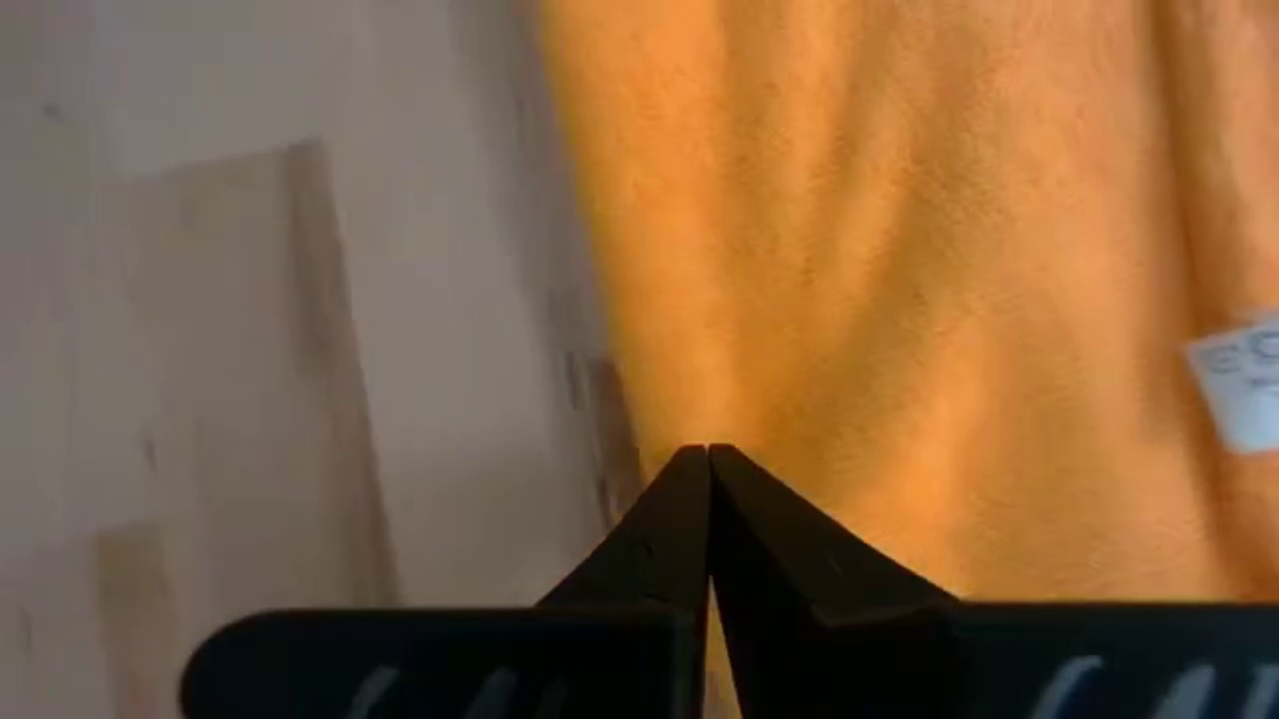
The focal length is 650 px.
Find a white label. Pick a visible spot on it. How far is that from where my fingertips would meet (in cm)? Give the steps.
Where the fingertips would meet: pixel (717, 473), depth ~ 10.9 cm
White label: pixel (1246, 376), depth ~ 11.4 cm
Forward = object depth - fingertip depth = 11.4 - 10.9 = 0.5 cm
Right of the fingertips ~ 9.4 cm
Down from the fingertips ~ -1.6 cm
Straight-line distance = sqrt(forward**2 + right**2 + down**2) = sqrt(0.5**2 + 9.4**2 + (-1.6)**2) = 9.5 cm
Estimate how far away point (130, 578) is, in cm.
11.9
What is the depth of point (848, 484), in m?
0.111
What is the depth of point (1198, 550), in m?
0.113
